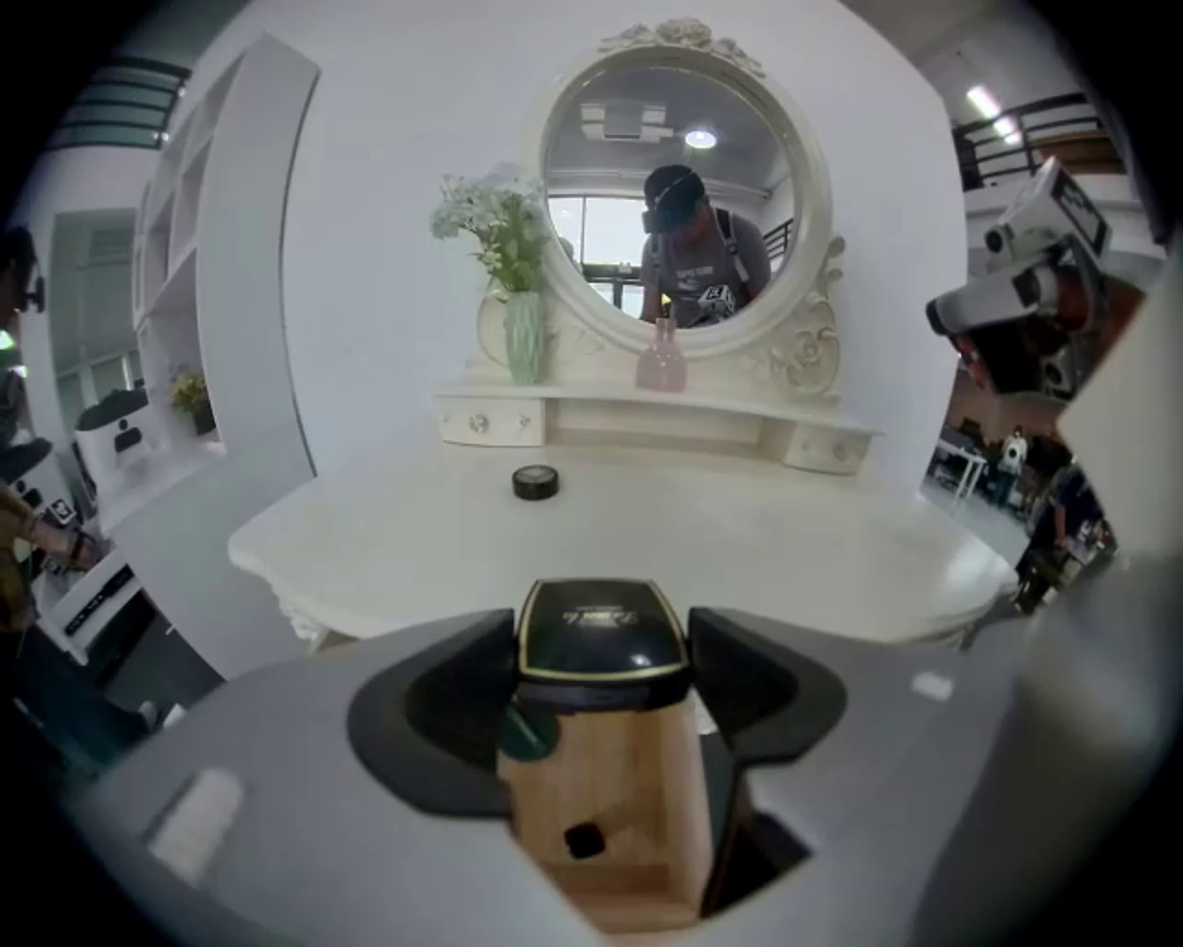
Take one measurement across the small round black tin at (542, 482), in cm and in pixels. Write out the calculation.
Real span: about 4.7 cm
Edges: (512, 482), (559, 482)
Span in pixels = 559 - 512 = 47 px
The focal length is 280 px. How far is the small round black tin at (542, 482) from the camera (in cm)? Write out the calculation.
Depth = focal length * real span / span in pixels = 280 * 4.7 / 47 = 28.0 cm
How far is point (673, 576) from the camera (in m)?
0.194
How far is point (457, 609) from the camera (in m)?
0.157
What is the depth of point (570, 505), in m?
0.273
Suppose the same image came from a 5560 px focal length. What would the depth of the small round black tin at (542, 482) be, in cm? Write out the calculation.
Depth = focal length * real span / span in pixels = 5560 * 4.7 / 47 = 556.0 cm
